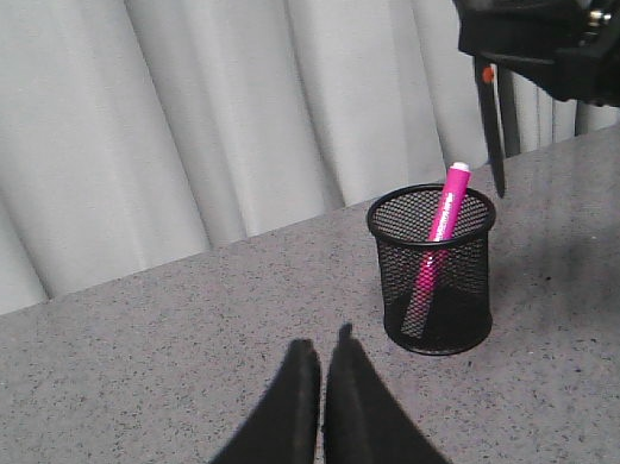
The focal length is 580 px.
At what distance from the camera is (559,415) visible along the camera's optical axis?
0.359 metres

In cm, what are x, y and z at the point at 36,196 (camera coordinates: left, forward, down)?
(25.3, 55.3, -3.3)

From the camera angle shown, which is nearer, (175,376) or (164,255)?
(175,376)

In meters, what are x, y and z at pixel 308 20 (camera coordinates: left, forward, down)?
(0.001, 0.557, -0.202)

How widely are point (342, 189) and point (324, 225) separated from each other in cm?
5.4

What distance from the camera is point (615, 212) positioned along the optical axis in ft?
1.800

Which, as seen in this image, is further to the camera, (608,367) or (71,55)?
(71,55)

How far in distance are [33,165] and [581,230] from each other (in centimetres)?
50.0

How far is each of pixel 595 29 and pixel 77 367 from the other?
1.398 ft

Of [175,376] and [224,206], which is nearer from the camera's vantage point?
[175,376]

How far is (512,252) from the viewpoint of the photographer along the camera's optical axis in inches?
20.39

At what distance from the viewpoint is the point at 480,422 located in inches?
14.37

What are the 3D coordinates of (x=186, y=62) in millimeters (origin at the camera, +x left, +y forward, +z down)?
(114, 541, -156)

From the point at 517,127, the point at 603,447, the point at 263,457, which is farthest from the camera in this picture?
the point at 517,127

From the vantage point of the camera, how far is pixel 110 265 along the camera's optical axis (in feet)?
1.933

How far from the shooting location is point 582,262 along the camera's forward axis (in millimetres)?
489

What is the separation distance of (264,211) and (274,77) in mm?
137

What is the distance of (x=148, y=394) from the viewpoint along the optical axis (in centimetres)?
43.5

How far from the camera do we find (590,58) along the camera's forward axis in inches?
9.67

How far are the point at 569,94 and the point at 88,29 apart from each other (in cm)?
36.2

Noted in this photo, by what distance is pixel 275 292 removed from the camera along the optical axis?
524 millimetres

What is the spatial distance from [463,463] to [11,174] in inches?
17.64

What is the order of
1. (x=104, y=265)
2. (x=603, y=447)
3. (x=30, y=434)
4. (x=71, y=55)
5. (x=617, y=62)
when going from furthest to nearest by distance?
(x=104, y=265) > (x=71, y=55) > (x=30, y=434) > (x=603, y=447) > (x=617, y=62)
